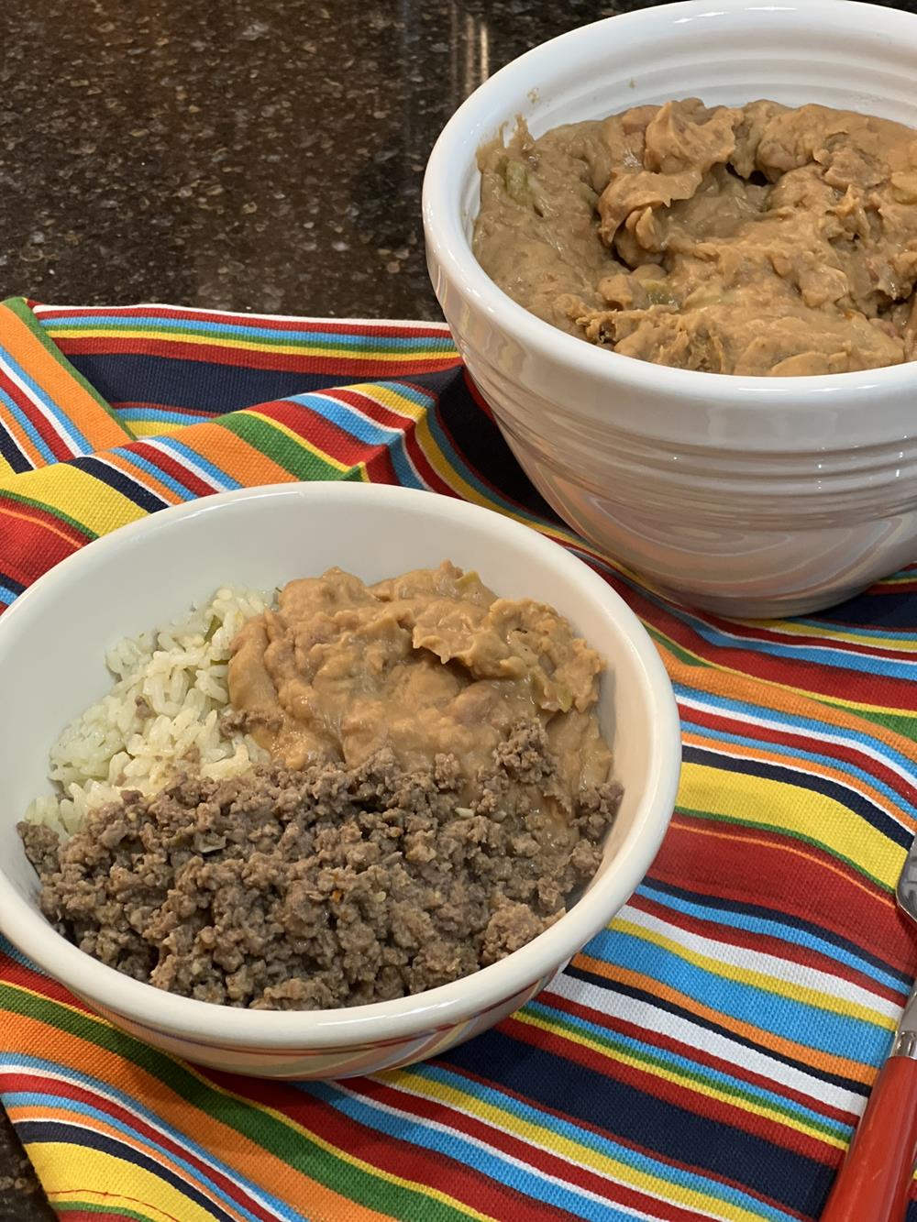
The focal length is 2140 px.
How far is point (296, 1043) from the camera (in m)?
0.46
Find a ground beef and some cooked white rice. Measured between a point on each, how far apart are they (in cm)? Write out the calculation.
Ground beef: pixel (323, 877), depth ~ 48.1 cm
Cooked white rice: pixel (156, 714), depth ~ 53.5 cm
Offset in the image plane ~ 5.7 cm
Depth offset = 53.5 - 48.1 = 5.4 cm
Distance = sqrt(offset in the image plane**2 + depth offset**2) = sqrt(5.7**2 + 5.4**2) = 7.9 cm
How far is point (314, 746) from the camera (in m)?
0.51
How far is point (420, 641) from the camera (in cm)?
52.2
